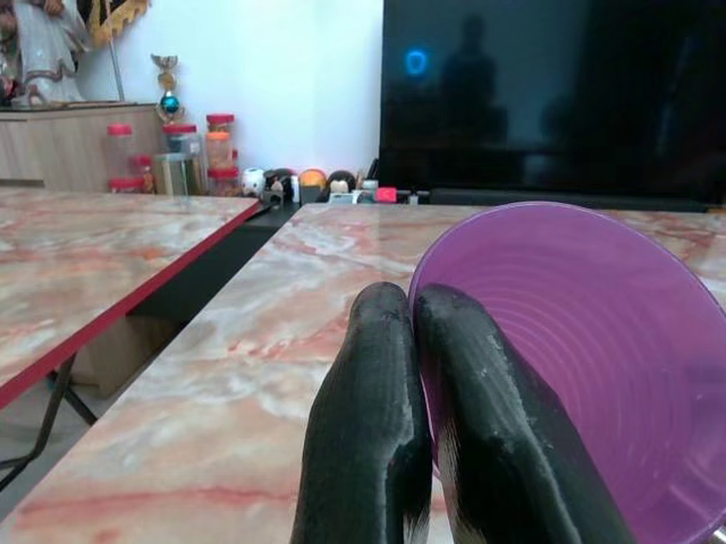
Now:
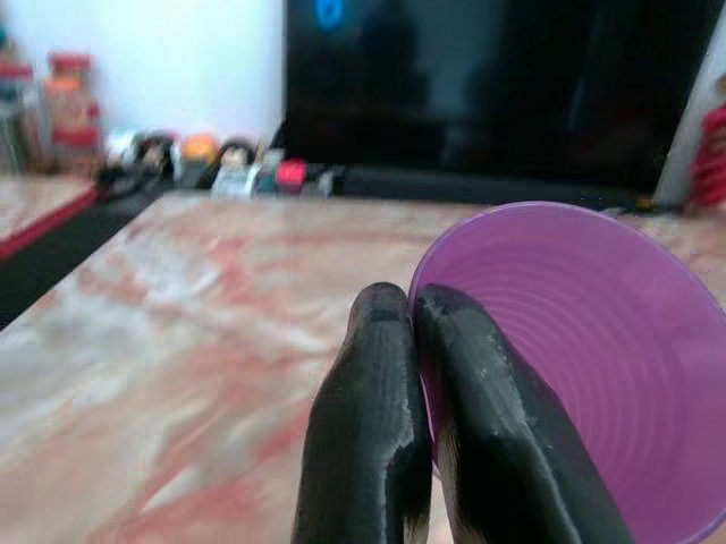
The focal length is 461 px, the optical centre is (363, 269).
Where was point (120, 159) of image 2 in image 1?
[254, 188]
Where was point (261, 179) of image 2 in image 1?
[363, 200]
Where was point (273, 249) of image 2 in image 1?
[387, 230]
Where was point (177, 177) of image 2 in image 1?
[296, 200]
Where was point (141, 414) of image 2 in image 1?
[331, 292]
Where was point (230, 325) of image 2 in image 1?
[368, 262]
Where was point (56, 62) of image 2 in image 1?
[211, 121]
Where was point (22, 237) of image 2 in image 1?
[227, 226]
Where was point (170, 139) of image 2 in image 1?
[290, 173]
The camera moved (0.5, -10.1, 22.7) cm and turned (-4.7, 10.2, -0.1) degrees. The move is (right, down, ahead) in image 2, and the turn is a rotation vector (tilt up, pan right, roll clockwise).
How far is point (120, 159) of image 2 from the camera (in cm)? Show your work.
Match in image 1: (254, 188)
Lens distortion: small
Corrected for the turn = (254, 188) rotated by (4.7, -10.2, 0.1) degrees = (160, 142)
Disparity in x = 160 - 120 = 40 px
Pixels from centre = 160 - 363 = -203 px
Depth = (focal length · move right - pixels from centre · move ahead) / disparity = (461 · 0.5 - (-203) · 22.7) / 40 = (230.5 - (-4608.1)) / 40 = 4838.6 / 40 = 121.0 cm
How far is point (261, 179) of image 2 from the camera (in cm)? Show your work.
Match in image 1: (363, 200)
Lens distortion: small
Corrected for the turn = (363, 200) rotated by (4.7, -10.2, 0.1) degrees = (279, 159)
Disparity in y = 159 - 179 = -20 px
Pixels from centre = 159 - 269 = -110 px
Depth = (focal length · move down - pixels from centre · move ahead) / disparity = (461 · (-10.1) - (-110) · 22.7) / (-20) = (-4656.1 - (-2497)) / (-20) = -2159.1 / (-20) = 108.0 cm
